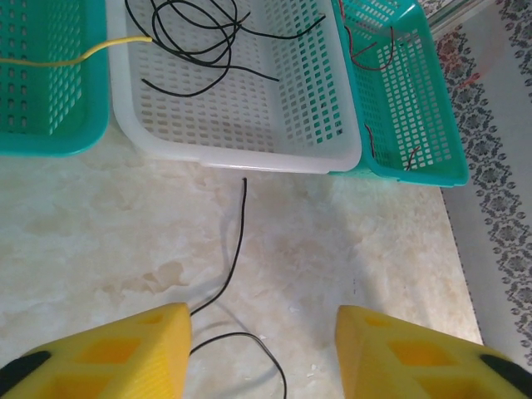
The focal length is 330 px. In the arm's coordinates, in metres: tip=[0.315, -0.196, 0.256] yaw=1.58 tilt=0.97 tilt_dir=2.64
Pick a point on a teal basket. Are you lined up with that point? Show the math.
Teal basket: at (54, 108)
Where the gripper would land if lowered vertically: (98, 319)
Error right in the image ≈ -0.068 m
Error up in the image ≈ 0.166 m
Image right, in the arm's axes = (cos(yaw), sin(yaw)) = (cos(1.58), sin(1.58)) = (-0.009, 1.000)
Image up, in the arm's axes = (-sin(yaw), cos(yaw)) = (-1.000, -0.009)
Move = error right · image right + error up · image up = -0.068 · (-0.009, 1.000) + 0.166 · (-1.000, -0.009) = (-0.165, -0.069) m
Target = tip + move = (0.315, -0.196) + (-0.165, -0.069) = (0.150, -0.265) m
Distance to move = √((-0.165)² + (-0.069)²) = 0.179 m
Lined up (within 0.02 m)? 0.179 ≥ 0.02, so no
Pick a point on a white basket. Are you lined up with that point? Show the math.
White basket: at (291, 125)
Where the gripper would land if lowered vertically: (98, 319)
Error right in the image ≈ 0.188 m
Error up in the image ≈ 0.243 m
Image right, in the arm's axes = (cos(yaw), sin(yaw)) = (cos(1.58), sin(1.58)) = (-0.009, 1.000)
Image up, in the arm's axes = (-sin(yaw), cos(yaw)) = (-1.000, -0.009)
Move = error right · image right + error up · image up = 0.188 · (-0.009, 1.000) + 0.243 · (-1.000, -0.009) = (-0.245, 0.186) m
Target = tip + move = (0.315, -0.196) + (-0.245, 0.186) = (0.070, -0.010) m
Distance to move = √((-0.245)² + 0.186²) = 0.308 m
Lined up (within 0.02 m)? 0.308 ≥ 0.02, so no
